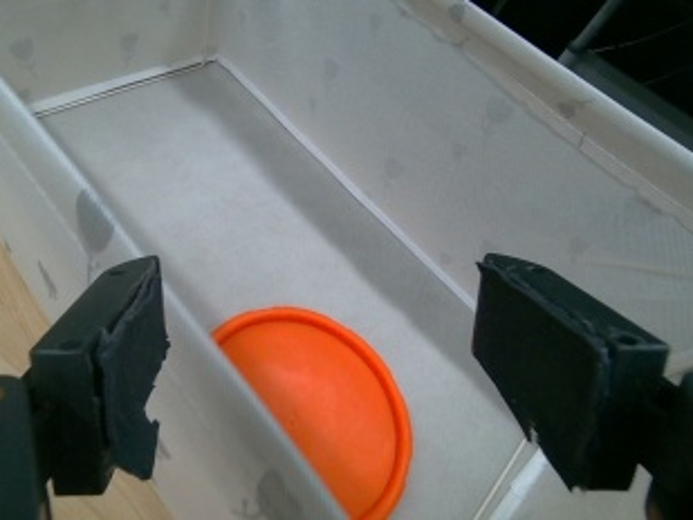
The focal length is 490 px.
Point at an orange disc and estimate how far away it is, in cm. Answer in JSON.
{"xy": [321, 404], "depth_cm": 32.1}
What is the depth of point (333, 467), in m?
0.301
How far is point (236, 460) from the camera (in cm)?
13.5
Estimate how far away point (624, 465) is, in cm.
7.1
